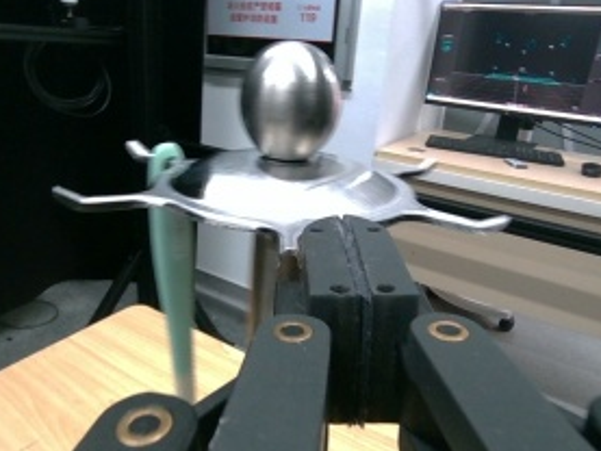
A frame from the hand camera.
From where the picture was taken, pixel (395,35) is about 140 cm away.
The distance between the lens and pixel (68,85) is 148 cm.
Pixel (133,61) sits 148 cm from the camera.
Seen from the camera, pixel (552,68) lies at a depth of 149 cm.
